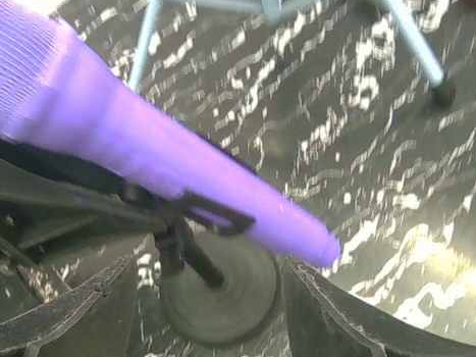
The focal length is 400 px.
Question: How far in the gripper's pointing direction does the microphone at pixel (13, 65) lie beyond the fingertips? [cm]
Answer: about 3.9 cm

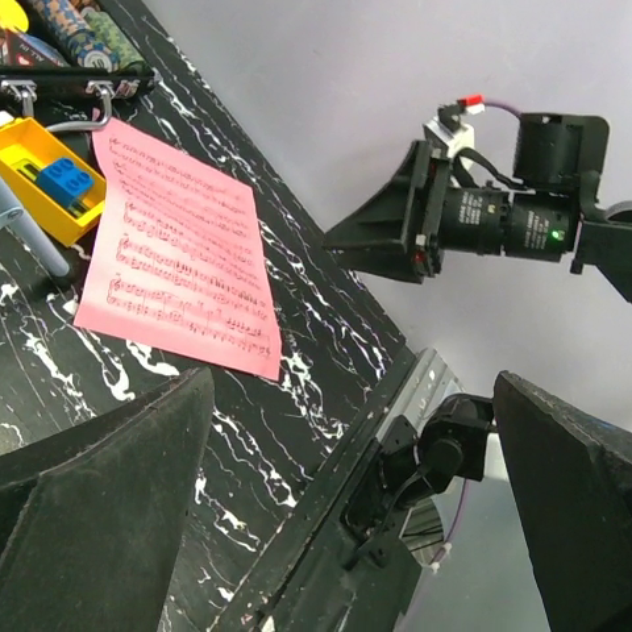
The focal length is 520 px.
Question: How far in the gripper's pointing direction does the blue brick toy at pixel (62, 181) lie beyond the fingertips? [cm]
Answer: about 28.0 cm

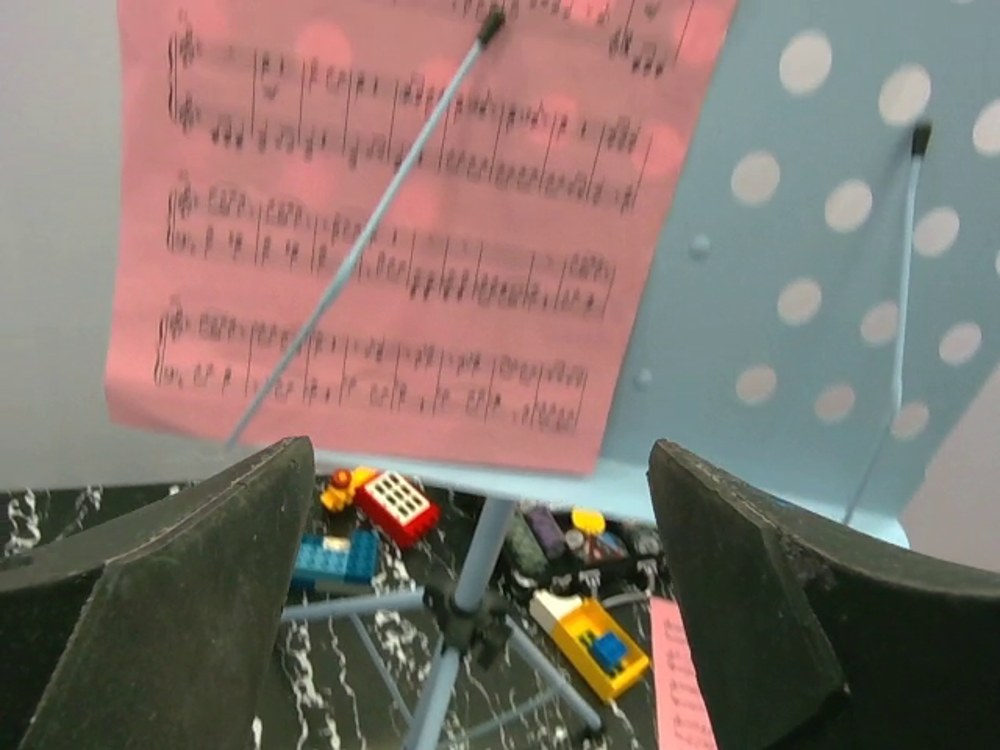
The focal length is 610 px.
Question: How far in the gripper's pointing direction does the pink sheet at pixel (474, 339) lie beyond the fingertips? [cm]
Answer: about 9.7 cm

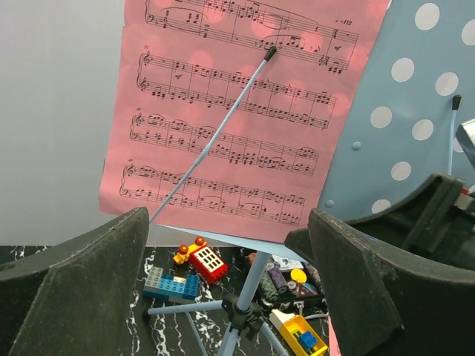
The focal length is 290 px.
Question: How far in the gripper's pointing direction does the pink sheet at pixel (191, 52) lie beyond the fingertips? [cm]
Answer: about 16.1 cm

